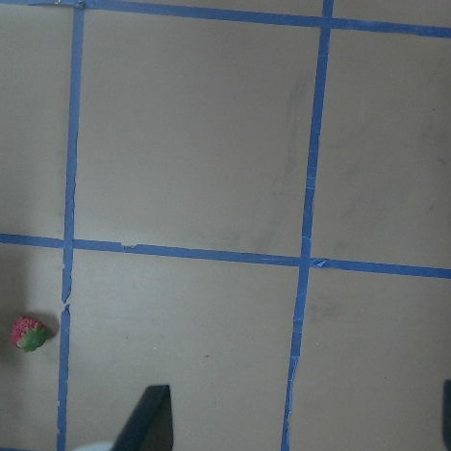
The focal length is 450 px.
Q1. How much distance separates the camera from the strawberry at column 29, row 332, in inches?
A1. Roughly 17.5 in.

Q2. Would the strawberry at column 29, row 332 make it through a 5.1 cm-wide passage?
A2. Yes.

